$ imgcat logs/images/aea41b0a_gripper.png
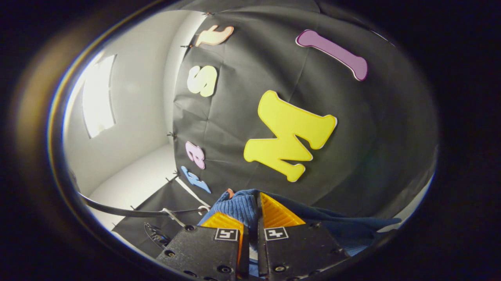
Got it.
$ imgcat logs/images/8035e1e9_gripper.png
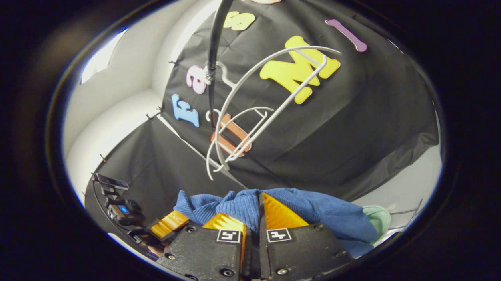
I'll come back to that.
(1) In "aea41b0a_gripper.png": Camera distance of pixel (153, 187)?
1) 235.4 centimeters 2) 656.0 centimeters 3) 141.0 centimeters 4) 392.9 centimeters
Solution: 3)
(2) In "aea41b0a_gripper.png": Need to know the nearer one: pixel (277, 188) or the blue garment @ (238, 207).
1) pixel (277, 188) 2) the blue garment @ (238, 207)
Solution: 2)
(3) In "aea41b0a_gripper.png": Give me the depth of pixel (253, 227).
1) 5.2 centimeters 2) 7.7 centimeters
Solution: 2)
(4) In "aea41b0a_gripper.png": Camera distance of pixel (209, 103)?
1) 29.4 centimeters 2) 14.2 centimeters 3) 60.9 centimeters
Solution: 3)
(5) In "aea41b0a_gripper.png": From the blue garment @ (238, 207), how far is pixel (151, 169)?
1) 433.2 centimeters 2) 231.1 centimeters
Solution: 2)
